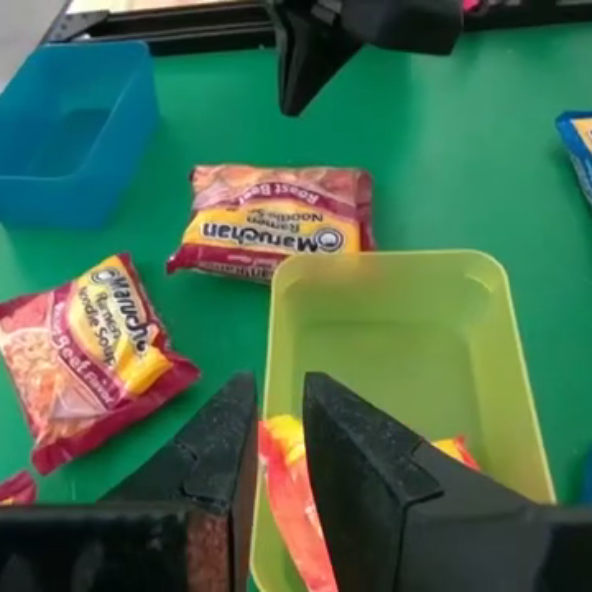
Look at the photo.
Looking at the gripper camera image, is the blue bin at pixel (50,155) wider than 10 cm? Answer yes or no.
yes

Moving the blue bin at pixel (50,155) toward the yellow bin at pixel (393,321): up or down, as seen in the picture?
down

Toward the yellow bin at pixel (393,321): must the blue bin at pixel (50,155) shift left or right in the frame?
right

